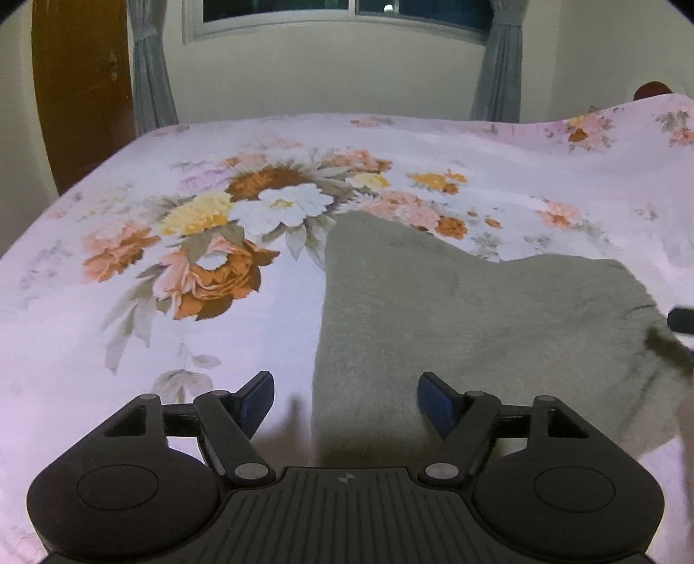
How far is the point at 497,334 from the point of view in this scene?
175mm

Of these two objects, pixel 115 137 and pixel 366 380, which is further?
pixel 115 137

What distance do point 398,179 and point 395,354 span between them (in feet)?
1.28

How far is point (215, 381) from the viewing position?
0.22 meters

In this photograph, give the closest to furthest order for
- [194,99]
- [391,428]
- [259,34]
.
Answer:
[391,428]
[259,34]
[194,99]

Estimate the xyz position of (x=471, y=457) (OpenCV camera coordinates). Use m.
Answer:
(0.028, 0.036, 0.064)

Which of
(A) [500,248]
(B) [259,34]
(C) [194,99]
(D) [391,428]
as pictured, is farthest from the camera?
(C) [194,99]

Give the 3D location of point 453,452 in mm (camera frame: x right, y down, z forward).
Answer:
(25, 36, 68)

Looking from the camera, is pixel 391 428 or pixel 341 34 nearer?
pixel 391 428

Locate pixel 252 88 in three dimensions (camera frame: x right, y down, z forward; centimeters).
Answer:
(-50.0, -109.7, 137.2)

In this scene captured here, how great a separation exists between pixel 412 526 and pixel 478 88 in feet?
6.47

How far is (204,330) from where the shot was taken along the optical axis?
0.25m

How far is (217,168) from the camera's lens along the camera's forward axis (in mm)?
532

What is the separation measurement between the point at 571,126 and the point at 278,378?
96.5 centimetres

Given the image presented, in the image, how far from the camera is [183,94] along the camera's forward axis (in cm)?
132.5

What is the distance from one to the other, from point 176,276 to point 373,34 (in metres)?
1.67

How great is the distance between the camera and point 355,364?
0.16m

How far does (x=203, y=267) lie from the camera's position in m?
0.31

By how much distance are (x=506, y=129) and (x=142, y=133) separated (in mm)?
1709

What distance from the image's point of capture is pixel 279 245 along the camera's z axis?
13.27 inches

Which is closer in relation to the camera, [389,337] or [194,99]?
[389,337]

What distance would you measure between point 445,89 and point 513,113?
16.01 inches

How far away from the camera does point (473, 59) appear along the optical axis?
4.350 feet
